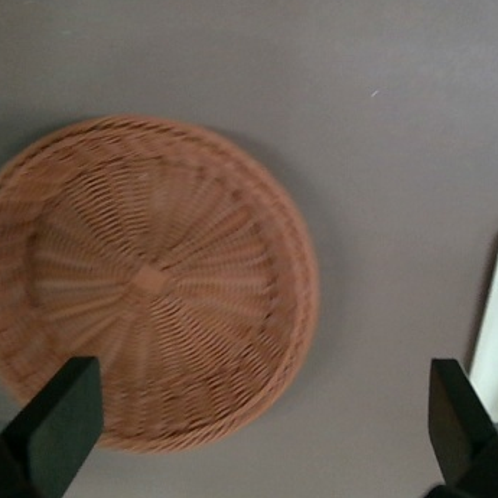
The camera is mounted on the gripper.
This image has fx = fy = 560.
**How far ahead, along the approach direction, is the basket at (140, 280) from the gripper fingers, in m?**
0.324 m.

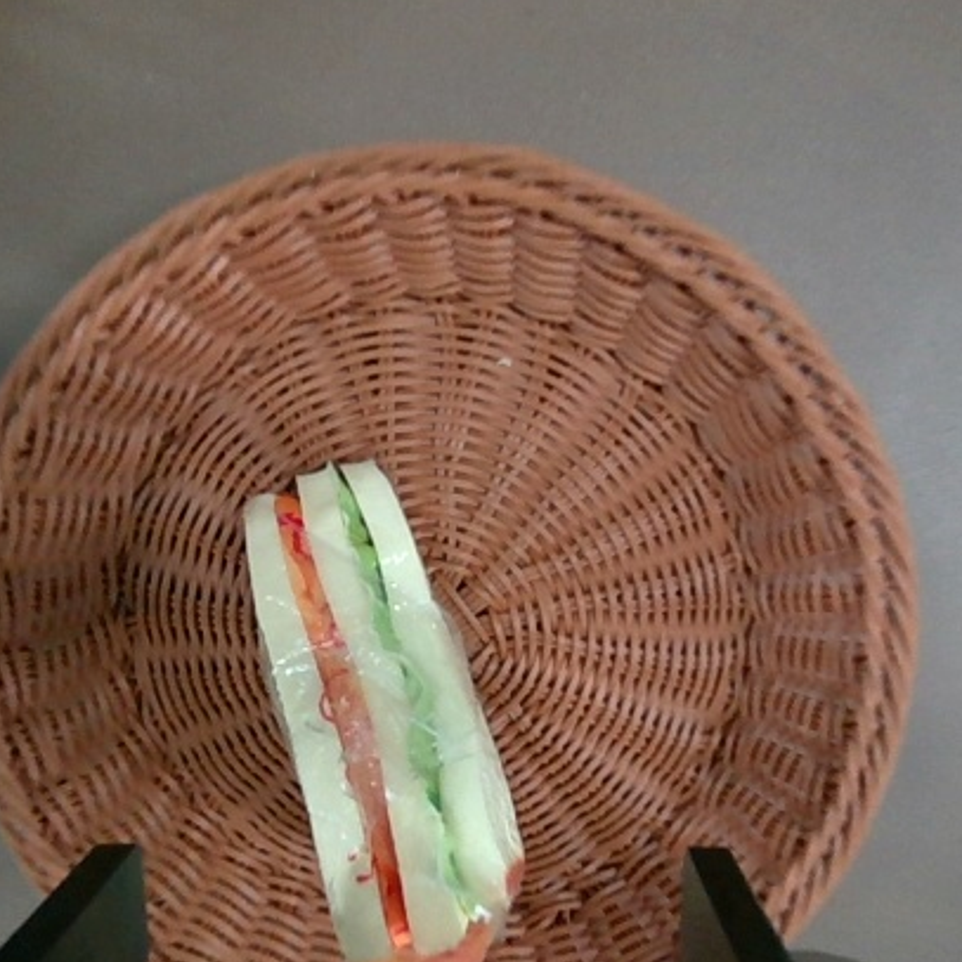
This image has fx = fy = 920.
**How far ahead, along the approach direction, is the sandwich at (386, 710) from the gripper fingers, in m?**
0.080 m.

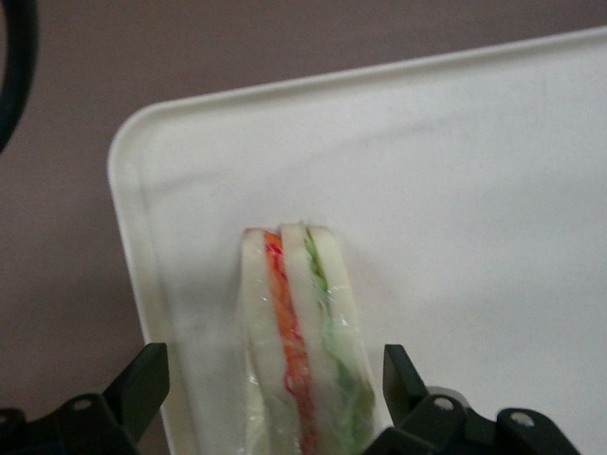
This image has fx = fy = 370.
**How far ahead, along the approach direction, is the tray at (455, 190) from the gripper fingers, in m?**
0.045 m.

